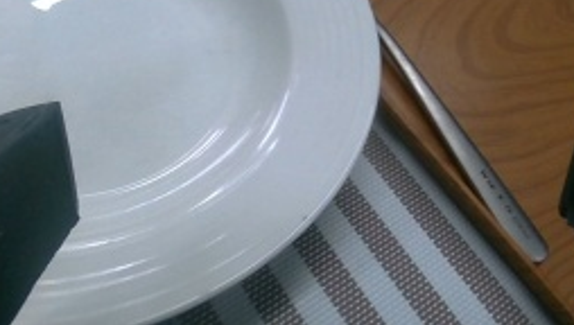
Depth comparison between pixel (222, 71) and pixel (116, 170): which is farther?
(1) pixel (222, 71)
(2) pixel (116, 170)
(1) pixel (222, 71)
Depth comparison between pixel (294, 62) and pixel (548, 37): which is farther?
(1) pixel (548, 37)
(2) pixel (294, 62)
(1) pixel (548, 37)
Depth comparison between pixel (231, 204) and pixel (394, 141): which is farther?
(1) pixel (394, 141)
(2) pixel (231, 204)
(1) pixel (394, 141)
Next, the distance between pixel (294, 62) and pixel (394, 141).
(1) 11.8 cm
(2) 2.5 cm
(3) 5.4 cm
(4) 1.1 cm
(3) 5.4 cm
Estimate how far from the lens pixel (211, 271) is.
(1) 7.3 cm
(2) 4.2 cm
(3) 12.7 cm
(4) 2.4 cm
(3) 12.7 cm
Please estimate how far pixel (548, 37) lies from pixel (211, 271).
(1) 13.5 cm
(2) 30.4 cm
(3) 20.3 cm
(4) 9.0 cm
(3) 20.3 cm
Between pixel (231, 204) and pixel (222, 71), what's the distance?
(1) 14.1 cm
(2) 1.8 cm
(3) 3.5 cm
(4) 7.0 cm
(4) 7.0 cm
